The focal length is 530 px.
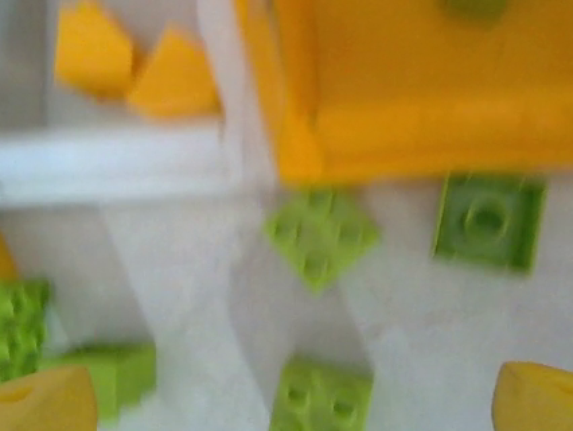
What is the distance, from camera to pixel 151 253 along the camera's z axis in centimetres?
21.9

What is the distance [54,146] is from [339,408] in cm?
13.2

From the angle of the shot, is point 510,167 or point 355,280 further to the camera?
point 355,280

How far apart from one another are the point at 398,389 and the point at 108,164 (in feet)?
0.43

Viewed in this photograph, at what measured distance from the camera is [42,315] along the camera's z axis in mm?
225

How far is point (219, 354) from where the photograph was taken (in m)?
0.21

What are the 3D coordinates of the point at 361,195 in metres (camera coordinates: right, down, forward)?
(0.028, -0.008, 0.202)

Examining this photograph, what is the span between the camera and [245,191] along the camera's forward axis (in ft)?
0.69

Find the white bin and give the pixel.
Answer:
(102, 158)

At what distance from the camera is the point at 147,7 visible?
0.22 meters

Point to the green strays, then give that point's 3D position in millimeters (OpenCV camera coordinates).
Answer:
(320, 232), at (12, 6, 184)

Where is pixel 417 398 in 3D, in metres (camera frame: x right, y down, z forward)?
(0.048, 0.066, 0.195)

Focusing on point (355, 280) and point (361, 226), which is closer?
point (361, 226)

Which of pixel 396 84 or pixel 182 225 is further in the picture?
pixel 182 225

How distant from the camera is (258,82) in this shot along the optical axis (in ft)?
0.48

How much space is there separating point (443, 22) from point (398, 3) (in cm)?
1.8

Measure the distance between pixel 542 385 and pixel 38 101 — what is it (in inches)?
8.55

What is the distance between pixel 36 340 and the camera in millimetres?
220

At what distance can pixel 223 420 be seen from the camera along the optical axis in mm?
210
